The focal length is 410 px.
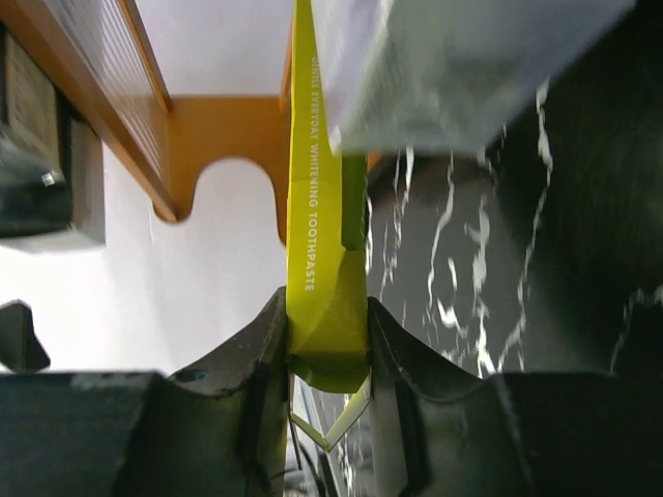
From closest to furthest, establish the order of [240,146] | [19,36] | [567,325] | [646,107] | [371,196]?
[646,107] → [567,325] → [19,36] → [371,196] → [240,146]

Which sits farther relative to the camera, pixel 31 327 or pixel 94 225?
pixel 31 327

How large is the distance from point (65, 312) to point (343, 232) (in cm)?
63.5

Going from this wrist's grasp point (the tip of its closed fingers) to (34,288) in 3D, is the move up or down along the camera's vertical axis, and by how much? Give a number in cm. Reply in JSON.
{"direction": "down", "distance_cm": 3.2}

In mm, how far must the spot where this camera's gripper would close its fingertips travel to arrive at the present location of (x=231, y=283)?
525

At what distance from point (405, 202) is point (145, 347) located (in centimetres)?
59.1

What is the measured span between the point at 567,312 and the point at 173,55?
1.808ft

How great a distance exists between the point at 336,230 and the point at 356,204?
0.034 ft

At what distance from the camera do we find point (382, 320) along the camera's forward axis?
0.11m

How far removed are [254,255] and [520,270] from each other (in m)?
0.54

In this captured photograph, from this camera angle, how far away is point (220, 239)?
61.4 cm

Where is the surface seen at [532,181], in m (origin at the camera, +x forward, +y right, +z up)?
(0.118, 0.058, 0.021)

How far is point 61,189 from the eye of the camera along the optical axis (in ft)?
0.61

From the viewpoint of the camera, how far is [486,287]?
5.76 inches

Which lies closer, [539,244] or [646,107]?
[646,107]

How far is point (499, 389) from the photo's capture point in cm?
3.3

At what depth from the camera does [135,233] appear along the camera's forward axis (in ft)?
1.90

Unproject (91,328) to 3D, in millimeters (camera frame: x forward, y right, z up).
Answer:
(623, -378, -118)

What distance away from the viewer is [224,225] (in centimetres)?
60.7

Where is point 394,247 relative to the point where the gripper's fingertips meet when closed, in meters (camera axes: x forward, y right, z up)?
(0.082, 0.035, 0.022)

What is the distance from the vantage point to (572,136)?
0.337ft

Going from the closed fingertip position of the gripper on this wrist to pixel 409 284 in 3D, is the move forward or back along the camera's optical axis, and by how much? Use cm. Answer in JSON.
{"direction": "forward", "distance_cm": 6.5}

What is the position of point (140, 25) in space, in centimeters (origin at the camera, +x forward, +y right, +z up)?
(33.5, -16.3, 19.0)

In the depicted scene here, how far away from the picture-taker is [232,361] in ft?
0.28

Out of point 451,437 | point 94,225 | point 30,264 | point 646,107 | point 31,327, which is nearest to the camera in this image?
point 451,437

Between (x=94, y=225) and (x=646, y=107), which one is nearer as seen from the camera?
(x=646, y=107)

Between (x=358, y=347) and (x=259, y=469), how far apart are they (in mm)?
50
